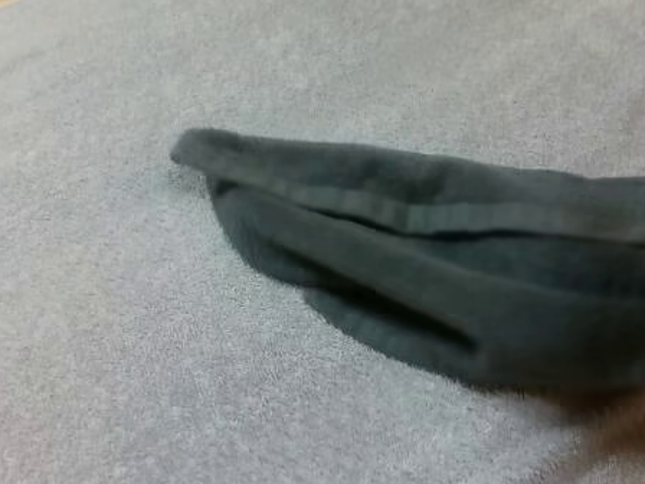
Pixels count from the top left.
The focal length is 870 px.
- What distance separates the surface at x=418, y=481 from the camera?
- 0.325 meters
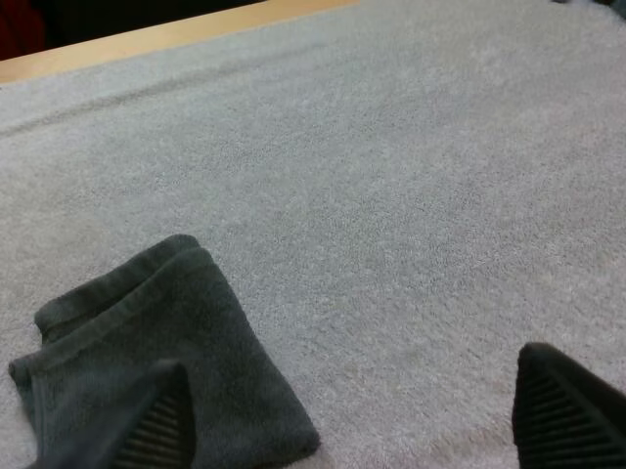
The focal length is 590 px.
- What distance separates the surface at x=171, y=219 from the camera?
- 0.356 meters
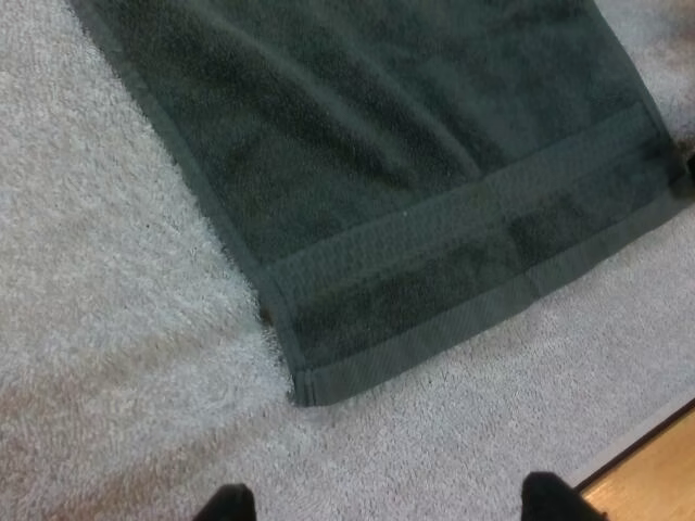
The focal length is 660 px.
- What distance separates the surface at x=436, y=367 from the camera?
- 0.319 meters
